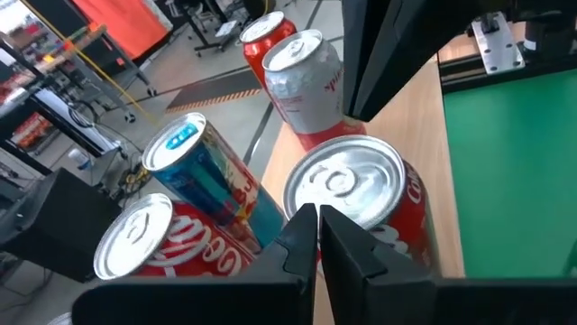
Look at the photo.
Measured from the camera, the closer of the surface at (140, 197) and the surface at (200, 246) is the surface at (200, 246).
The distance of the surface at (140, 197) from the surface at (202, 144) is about 2.51 m.
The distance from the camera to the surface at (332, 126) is 0.25 m.
